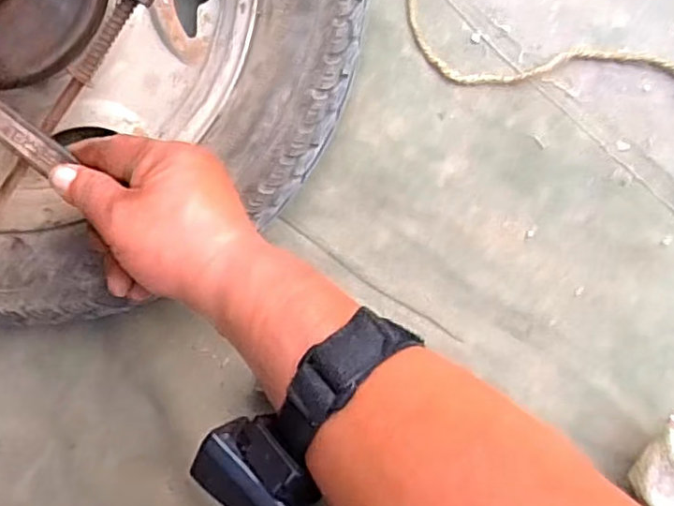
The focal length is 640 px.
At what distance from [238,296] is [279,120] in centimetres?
13.5

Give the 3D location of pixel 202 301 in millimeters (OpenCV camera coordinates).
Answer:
(-65, 23, 308)

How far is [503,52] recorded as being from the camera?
457 mm

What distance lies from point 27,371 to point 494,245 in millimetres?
354

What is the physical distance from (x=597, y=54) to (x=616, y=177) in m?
0.088

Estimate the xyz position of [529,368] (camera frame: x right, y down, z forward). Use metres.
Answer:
(0.140, 0.084, 0.479)

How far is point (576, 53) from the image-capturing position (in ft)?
1.495

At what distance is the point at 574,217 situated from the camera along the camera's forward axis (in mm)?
467

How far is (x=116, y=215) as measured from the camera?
31.6 cm

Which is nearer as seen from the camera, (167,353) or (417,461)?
(417,461)

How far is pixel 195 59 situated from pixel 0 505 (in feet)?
1.170

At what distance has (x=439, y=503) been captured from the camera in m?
0.215

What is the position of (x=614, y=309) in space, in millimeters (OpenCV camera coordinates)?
(200, 40, 475)

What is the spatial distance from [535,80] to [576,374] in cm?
21.2

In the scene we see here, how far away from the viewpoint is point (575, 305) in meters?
0.474

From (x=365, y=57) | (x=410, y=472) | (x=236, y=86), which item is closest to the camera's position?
(x=410, y=472)

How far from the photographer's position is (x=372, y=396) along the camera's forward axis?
0.248 meters

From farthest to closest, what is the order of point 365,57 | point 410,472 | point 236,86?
point 365,57
point 236,86
point 410,472

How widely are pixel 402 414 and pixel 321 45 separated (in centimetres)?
23.4

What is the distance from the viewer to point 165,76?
425mm

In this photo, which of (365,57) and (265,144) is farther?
(365,57)

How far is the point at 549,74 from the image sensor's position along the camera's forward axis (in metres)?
0.459

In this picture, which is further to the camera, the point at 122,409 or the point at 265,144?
the point at 122,409
